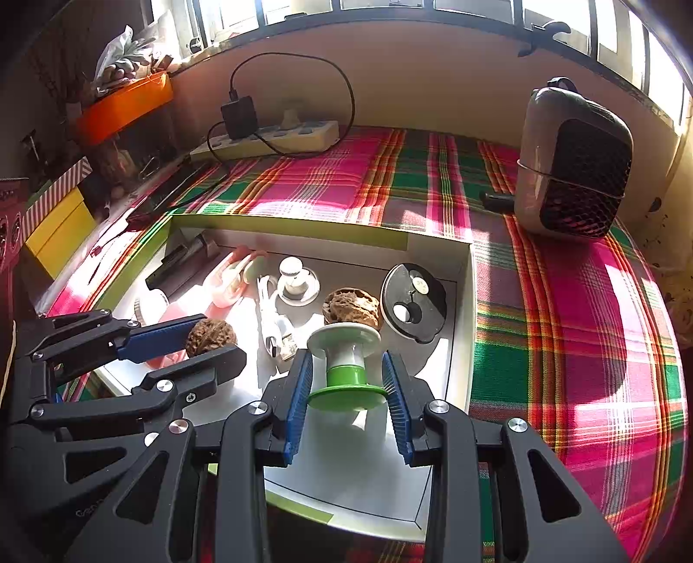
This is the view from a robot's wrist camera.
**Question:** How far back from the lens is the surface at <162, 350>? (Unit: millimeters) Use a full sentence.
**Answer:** In this image, the depth of the surface at <162, 350> is roughly 118 mm.

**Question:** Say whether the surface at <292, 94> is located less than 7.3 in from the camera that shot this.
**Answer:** No.

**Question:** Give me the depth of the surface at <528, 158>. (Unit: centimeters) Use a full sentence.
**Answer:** Measured from the camera, the surface at <528, 158> is 15.2 cm away.

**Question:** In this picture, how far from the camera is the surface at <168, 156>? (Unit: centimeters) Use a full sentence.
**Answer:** From the lens, the surface at <168, 156> is about 44.0 cm away.

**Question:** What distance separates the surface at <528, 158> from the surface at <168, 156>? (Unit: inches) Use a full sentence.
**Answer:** Taking depth into account, the surface at <528, 158> and the surface at <168, 156> are 25.1 in apart.

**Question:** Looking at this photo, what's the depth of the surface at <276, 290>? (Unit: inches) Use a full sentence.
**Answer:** The distance from the camera to the surface at <276, 290> is 6.5 in.

